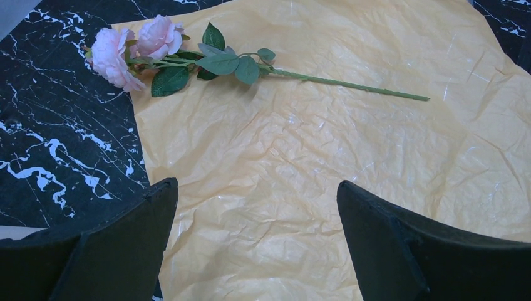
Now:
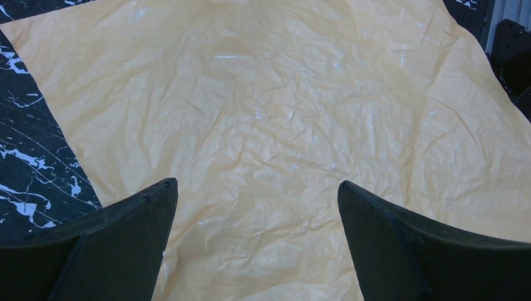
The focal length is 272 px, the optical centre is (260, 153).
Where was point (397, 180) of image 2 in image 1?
[421, 206]
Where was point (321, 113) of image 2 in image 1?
[351, 128]
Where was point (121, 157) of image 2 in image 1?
[170, 133]
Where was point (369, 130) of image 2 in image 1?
[398, 152]
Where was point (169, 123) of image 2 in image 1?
[214, 114]
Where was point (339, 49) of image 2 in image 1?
[379, 75]
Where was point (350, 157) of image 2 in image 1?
[373, 173]
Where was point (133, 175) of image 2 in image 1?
[175, 150]
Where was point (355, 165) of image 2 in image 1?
[378, 183]
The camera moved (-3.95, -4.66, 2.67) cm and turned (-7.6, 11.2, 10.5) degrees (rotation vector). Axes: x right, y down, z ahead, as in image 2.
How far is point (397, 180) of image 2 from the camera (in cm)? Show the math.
Match in image 1: (421, 206)
Lens distortion: small
Without the rotation = (421, 206) rotated by (7.6, -11.2, -10.5) degrees = (358, 144)
Disparity in x = 358 − 397 = -39 px
Pixels from centre = 358 − 260 = 98 px
Depth = (focal length × move right − pixels from centre × move ahead) / disparity = (272 × (-3.95) − 98 × 2.67) / (-39) = (-1074.4 − 261.66) / (-39) = -1336.06 / (-39) = 34.3 cm
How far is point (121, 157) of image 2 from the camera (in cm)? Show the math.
Match in image 1: (170, 133)
Lens distortion: small
Without the rotation = (170, 133) rotated by (7.6, -11.2, -10.5) degrees = (98, 117)
Disparity in y = 117 − 157 = -40 px
Pixels from centre = 117 − 153 = -36 px
Depth = (focal length × move down − pixels from centre × move ahead) / disparity = (272 × (-4.66) − (-36) × 2.67) / (-40) = (-1267.52 − (-96.12)) / (-40) = -1171.4 / (-40) = 29.3 cm
